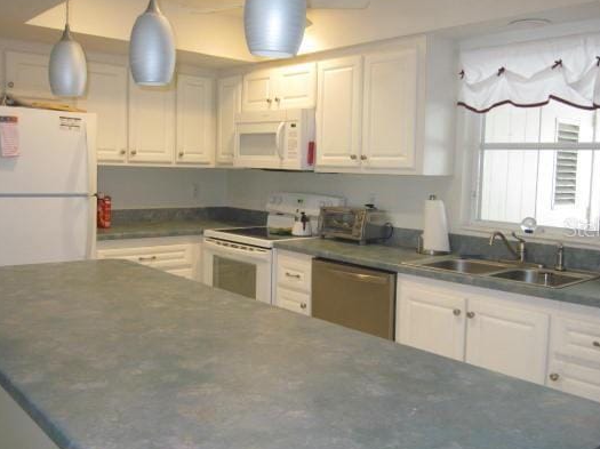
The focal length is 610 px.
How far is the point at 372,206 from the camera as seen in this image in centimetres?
405

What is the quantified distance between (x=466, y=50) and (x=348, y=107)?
0.77 metres

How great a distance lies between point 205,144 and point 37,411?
375 cm

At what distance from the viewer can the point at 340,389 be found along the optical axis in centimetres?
130

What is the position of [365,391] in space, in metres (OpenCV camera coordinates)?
(0.14, 0.35, 1.29)

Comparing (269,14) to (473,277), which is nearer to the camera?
(269,14)

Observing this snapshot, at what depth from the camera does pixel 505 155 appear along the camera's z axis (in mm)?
3488

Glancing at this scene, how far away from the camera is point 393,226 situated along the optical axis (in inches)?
156

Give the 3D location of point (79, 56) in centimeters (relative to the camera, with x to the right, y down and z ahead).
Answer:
(-78, -59, 217)

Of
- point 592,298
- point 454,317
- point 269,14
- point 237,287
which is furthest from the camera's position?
point 237,287

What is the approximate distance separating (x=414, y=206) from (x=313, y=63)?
3.75 feet

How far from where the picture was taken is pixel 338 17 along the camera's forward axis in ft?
12.3

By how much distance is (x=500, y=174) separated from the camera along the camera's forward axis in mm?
3525

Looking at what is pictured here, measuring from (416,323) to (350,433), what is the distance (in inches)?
81.8

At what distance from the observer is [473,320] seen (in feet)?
9.36

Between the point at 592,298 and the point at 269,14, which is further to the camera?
the point at 592,298

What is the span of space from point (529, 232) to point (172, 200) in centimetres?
292

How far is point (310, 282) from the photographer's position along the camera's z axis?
365cm

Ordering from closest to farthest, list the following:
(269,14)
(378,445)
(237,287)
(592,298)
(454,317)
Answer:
(378,445)
(269,14)
(592,298)
(454,317)
(237,287)

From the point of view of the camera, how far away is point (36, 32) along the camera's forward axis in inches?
145

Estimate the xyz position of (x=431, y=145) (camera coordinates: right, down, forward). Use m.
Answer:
(0.74, -0.44, 3.44)

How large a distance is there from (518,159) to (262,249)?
5.43 feet

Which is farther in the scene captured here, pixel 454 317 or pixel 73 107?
pixel 73 107
